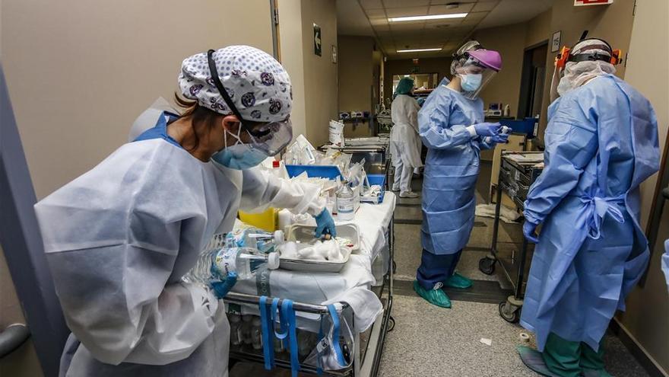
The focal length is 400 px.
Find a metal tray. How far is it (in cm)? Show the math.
Position in the image: (312, 265)
Edge pixels: (279, 265), (345, 265)
Size in pixels = 345 - 279 = 66 px
Actual size ≈ 19.2 cm
Depth = focal length · actual size / size in pixels = 400 · 19.2 / 66 = 116.4 cm
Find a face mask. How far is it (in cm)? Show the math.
Position in the image: (239, 154)
Edge pixels: (211, 156), (267, 157)
Size in pixels = √((267 - 211)² + (157 - 156)²) = 56 px
Actual size ≈ 13.3 cm
Depth = focal length · actual size / size in pixels = 400 · 13.3 / 56 = 95.0 cm
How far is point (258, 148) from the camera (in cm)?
95.1
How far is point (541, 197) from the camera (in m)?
1.54
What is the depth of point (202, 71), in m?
0.89
